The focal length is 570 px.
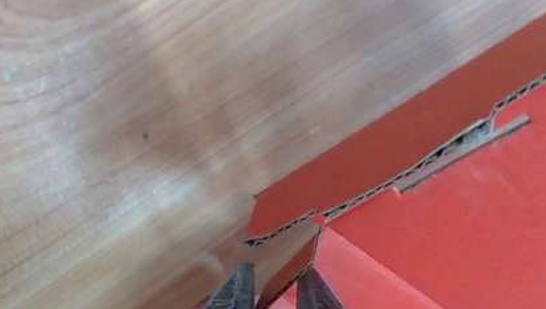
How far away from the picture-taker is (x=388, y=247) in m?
0.16

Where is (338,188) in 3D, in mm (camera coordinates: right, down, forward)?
(16, 9, 141)

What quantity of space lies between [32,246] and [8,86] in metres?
0.04

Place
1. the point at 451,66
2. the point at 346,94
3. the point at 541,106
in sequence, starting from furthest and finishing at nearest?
the point at 451,66 > the point at 346,94 > the point at 541,106

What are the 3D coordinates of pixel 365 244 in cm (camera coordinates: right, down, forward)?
(2.6, 2.5, 15.6)

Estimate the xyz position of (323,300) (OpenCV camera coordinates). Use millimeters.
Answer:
(10, 30, 115)

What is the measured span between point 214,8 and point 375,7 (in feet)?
0.20

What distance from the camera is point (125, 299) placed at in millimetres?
150

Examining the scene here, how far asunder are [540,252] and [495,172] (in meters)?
0.04

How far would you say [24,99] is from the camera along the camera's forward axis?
0.440ft

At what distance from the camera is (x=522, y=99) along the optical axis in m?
0.12

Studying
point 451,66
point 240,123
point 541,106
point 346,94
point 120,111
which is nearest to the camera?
point 541,106

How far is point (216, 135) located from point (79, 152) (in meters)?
0.04

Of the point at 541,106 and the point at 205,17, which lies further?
the point at 205,17

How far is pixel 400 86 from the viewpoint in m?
0.21

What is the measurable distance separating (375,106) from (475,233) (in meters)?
0.06

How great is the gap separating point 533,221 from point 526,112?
4.0 centimetres

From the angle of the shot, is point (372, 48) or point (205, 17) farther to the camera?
point (372, 48)

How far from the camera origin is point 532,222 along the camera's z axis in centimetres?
15.3

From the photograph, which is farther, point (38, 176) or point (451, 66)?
point (451, 66)

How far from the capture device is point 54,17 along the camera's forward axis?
0.14 meters

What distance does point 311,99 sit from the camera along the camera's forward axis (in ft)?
0.60

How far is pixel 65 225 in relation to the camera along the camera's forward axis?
0.460 feet
